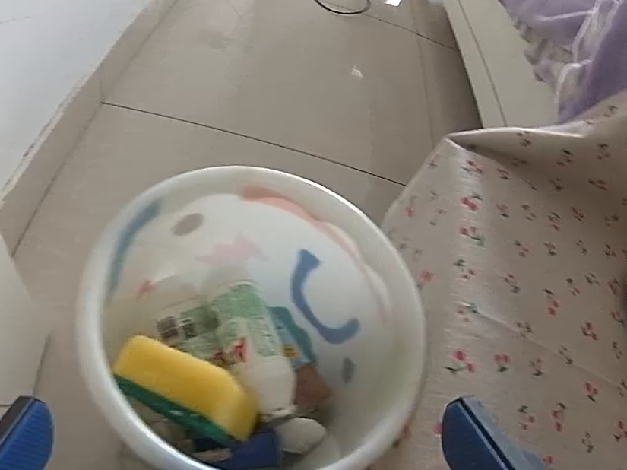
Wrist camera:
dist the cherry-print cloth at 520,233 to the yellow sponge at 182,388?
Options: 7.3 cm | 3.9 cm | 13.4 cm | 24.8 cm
24.8 cm
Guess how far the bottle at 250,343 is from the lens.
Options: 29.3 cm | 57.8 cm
29.3 cm
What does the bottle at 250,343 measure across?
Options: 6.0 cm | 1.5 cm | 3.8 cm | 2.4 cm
3.8 cm
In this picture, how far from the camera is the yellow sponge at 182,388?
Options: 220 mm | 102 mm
220 mm
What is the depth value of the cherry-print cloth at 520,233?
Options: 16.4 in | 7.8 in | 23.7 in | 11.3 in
11.3 in
